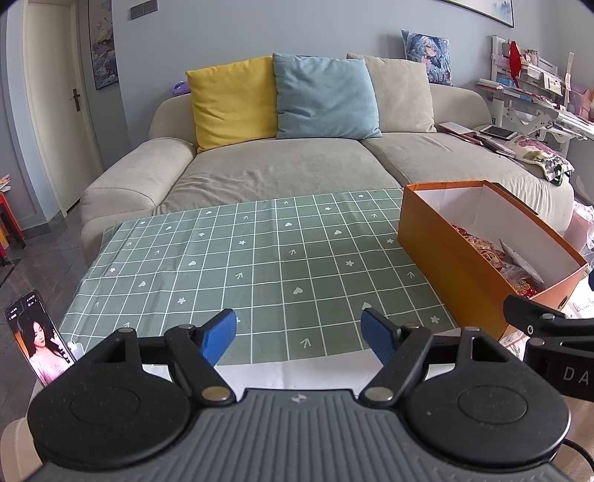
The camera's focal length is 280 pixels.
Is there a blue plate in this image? No
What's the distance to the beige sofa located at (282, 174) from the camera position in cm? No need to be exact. 80
